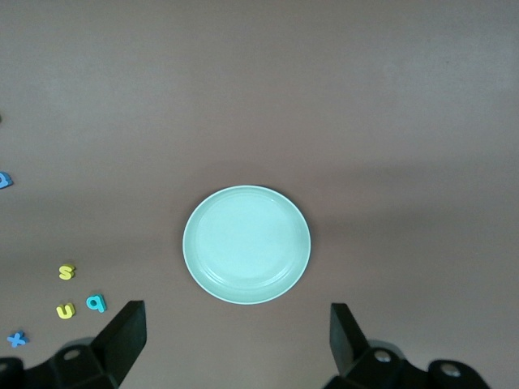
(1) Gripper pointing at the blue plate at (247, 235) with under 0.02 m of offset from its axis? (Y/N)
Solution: N
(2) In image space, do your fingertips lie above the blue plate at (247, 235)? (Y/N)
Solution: N
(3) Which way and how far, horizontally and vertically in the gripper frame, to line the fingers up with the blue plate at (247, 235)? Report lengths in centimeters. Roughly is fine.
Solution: left 1 cm, down 4 cm
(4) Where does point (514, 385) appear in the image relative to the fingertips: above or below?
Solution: below
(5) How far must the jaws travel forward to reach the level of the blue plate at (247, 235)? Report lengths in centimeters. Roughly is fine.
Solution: 34 cm
